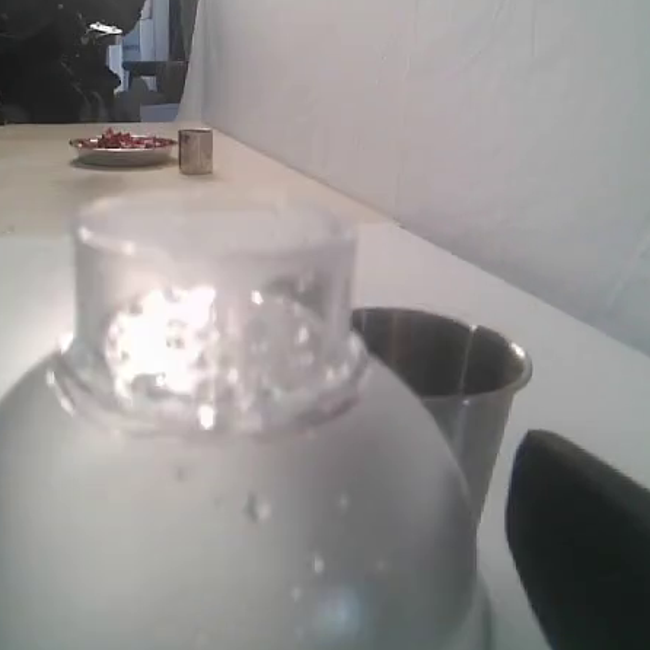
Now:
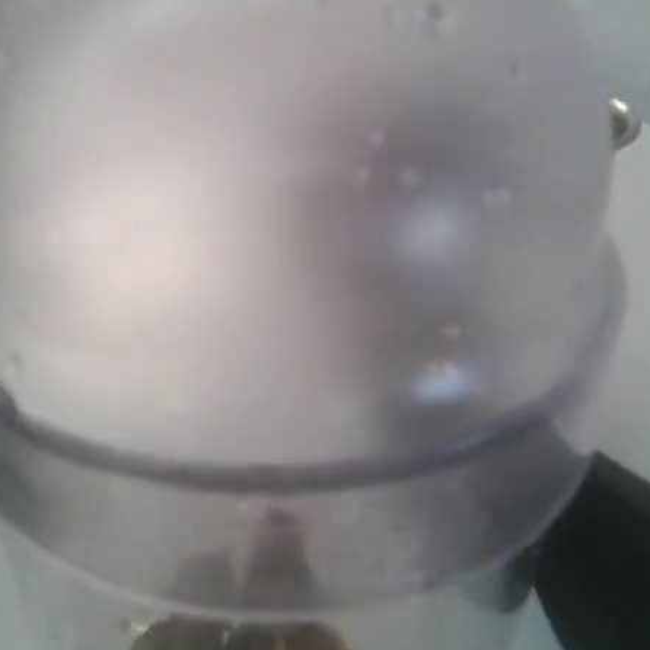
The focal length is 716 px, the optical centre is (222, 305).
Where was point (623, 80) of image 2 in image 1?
[591, 292]
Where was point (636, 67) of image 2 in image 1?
[601, 281]
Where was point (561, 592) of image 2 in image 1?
on the gripper
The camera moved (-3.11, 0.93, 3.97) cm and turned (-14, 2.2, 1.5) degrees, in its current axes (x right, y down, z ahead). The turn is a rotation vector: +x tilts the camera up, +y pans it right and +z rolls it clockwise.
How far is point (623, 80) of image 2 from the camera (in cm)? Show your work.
In image 1: (591, 292)
Lens distortion: small
Without the rotation = (591, 292) rotated by (14, -2.2, -1.5) degrees = (567, 105)
Disparity in x = 567 − 623 = -56 px
Pixels from centre = 567 − 222 = 345 px
Depth = (focal length × move right − pixels from centre × move ahead) ÷ disparity = (716 × (-3.11) − 345 × 3.97) ÷ (-56) = (-2226.76 − 1369.65) ÷ (-56) = -3596.41 ÷ (-56) = 64.2 cm
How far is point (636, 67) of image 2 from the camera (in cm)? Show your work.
In image 1: (601, 281)
Lens distortion: small
Without the rotation = (601, 281) rotated by (14, -2.2, -1.5) degrees = (578, 93)
Disparity in x = 578 − 636 = -58 px
Pixels from centre = 578 − 222 = 356 px
Depth = (focal length × move right − pixels from centre × move ahead) ÷ disparity = (716 × (-3.11) − 356 × 3.97) ÷ (-58) = (-2226.76 − 1413.32) ÷ (-58) = -3640.08 ÷ (-58) = 62.8 cm
